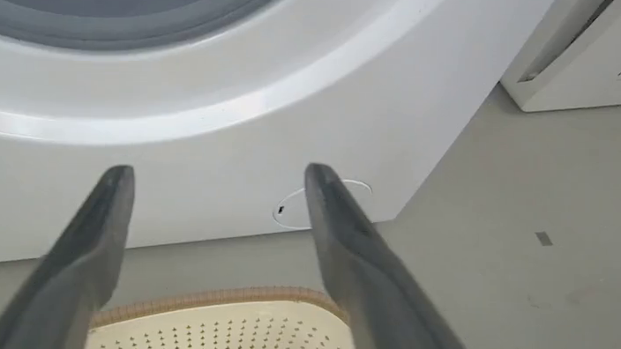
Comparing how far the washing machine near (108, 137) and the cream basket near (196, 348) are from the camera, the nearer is the washing machine.
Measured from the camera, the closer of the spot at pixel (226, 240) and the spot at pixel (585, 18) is the spot at pixel (226, 240).
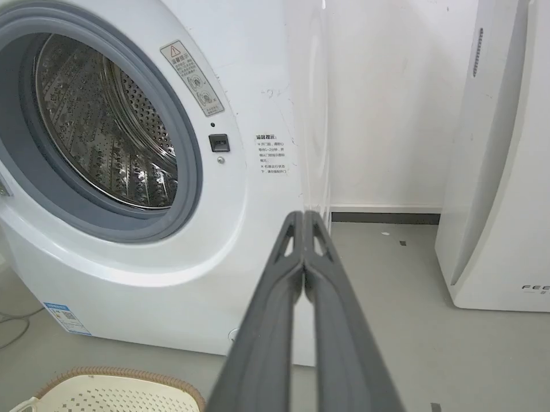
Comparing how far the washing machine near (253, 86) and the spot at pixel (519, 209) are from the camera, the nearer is the washing machine near (253, 86).
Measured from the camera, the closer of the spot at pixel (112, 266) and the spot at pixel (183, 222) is the spot at pixel (183, 222).
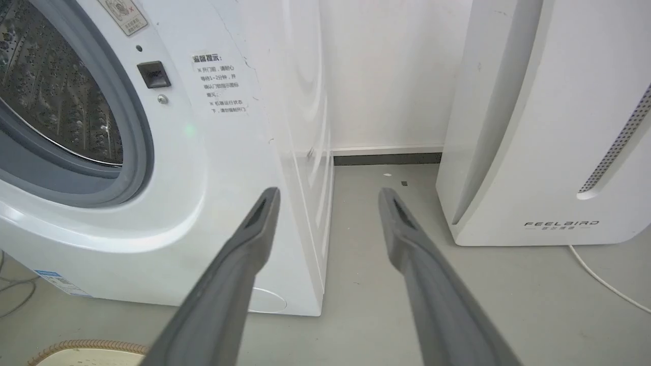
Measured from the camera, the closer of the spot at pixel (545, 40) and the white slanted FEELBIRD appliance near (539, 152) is the spot at pixel (545, 40).
